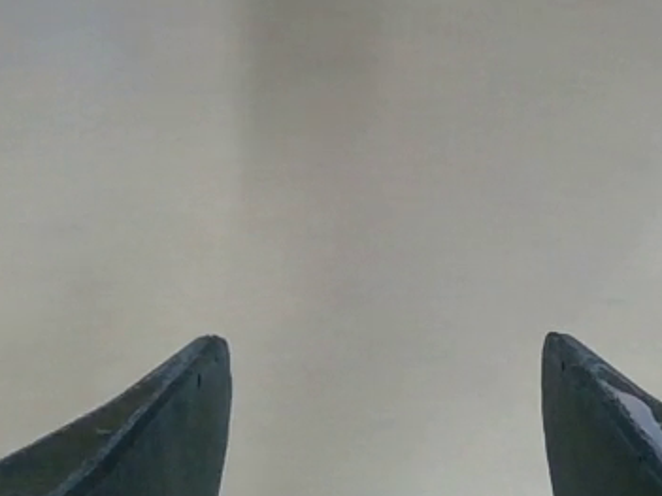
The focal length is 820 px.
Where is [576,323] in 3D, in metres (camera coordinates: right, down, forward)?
(0.080, 0.024, 0.260)

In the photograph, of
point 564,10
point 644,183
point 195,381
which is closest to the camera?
point 195,381

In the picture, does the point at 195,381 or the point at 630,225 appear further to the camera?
the point at 630,225

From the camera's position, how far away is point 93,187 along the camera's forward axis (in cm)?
22.9

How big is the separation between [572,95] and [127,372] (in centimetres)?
15.8

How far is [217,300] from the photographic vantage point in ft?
0.815

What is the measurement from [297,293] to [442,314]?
0.046m

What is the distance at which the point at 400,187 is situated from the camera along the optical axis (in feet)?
0.770

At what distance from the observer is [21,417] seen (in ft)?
0.864

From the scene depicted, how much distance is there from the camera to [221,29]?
0.693 feet

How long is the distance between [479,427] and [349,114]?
0.121m

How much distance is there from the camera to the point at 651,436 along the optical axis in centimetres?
9.2

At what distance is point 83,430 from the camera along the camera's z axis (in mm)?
101

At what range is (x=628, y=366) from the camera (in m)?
0.270

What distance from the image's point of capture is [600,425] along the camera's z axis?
0.333 feet

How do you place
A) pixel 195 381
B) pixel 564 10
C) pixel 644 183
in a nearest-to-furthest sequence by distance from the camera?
pixel 195 381 < pixel 564 10 < pixel 644 183

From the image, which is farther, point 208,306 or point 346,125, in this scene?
point 208,306

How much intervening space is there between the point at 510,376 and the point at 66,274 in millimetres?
142

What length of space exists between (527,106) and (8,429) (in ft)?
0.618

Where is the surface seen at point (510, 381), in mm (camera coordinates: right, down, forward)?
(60, 45, 269)

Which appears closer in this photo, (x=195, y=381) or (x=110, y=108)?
(x=195, y=381)

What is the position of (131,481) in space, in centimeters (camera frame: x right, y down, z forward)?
(-2.2, 2.6, 9.2)

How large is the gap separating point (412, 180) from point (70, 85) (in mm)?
95
